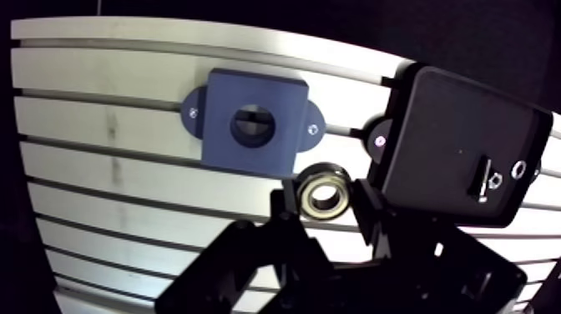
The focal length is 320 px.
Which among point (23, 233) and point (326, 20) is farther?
point (23, 233)

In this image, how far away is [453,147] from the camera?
0.274 meters

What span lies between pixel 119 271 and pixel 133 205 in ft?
0.348

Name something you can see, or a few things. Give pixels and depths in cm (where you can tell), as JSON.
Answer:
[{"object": "blue housing", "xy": [253, 122], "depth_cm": 25.8}, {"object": "black tray", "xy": [459, 146], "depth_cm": 27.4}, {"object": "metal ring bearing", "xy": [324, 191]}]

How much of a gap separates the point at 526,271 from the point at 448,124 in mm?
345

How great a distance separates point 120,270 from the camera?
339mm

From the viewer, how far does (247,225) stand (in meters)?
0.128

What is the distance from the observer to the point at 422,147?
274 mm

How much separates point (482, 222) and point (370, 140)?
0.185 metres

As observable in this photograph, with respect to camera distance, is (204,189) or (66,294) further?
(66,294)

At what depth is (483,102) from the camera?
0.837ft

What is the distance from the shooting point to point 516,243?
339mm

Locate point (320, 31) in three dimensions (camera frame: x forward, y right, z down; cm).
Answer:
(23.8, 4.2, -10.3)

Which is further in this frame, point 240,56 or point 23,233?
point 23,233

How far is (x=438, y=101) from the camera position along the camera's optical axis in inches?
10.07

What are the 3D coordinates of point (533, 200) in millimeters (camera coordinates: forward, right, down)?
(311, 346, 53)

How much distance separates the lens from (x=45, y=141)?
274 millimetres

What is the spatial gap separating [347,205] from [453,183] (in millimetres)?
187
